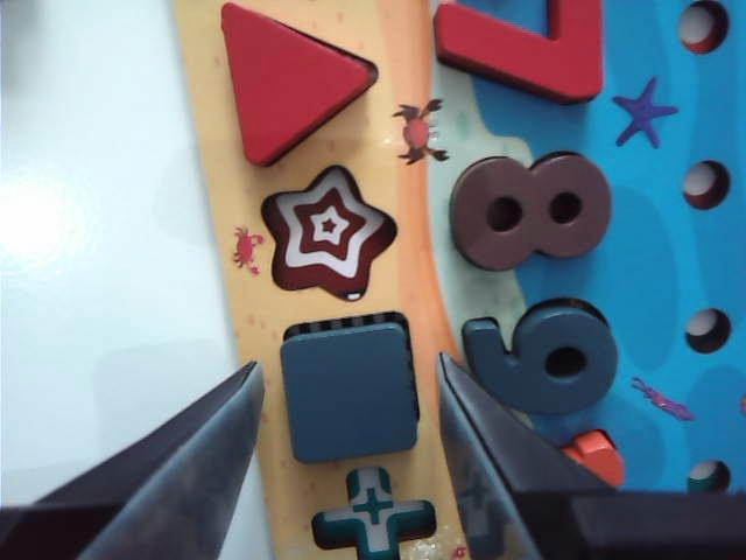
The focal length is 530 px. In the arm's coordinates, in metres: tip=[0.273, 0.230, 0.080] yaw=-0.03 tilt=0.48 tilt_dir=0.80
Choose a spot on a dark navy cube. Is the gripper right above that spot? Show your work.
Dark navy cube: pixel (351, 391)
Going straight down, the gripper lands at: (348, 372)
Gap right in the image ≈ 0.001 m
Gap up in the image ≈ -0.006 m
Image right, in the arm's axes = (cos(yaw), sin(yaw)) = (cos(-0.03), sin(-0.03)) = (1.000, -0.030)
Image up, in the arm's axes = (-sin(yaw), cos(yaw)) = (0.030, 1.000)
Move = gap right × image right + gap up × image up = 0.001 × (1.000, -0.030) + (-0.006) × (0.030, 1.000) = (0.001, -0.006) m
Target = tip + move = (0.273, 0.230) + (0.001, -0.006) = (0.274, 0.224) m
Length of the move = √(0.001² + (-0.006)²) = 0.006 m
Lined up (within 0.02 m)? 0.006 < 0.02, so yes
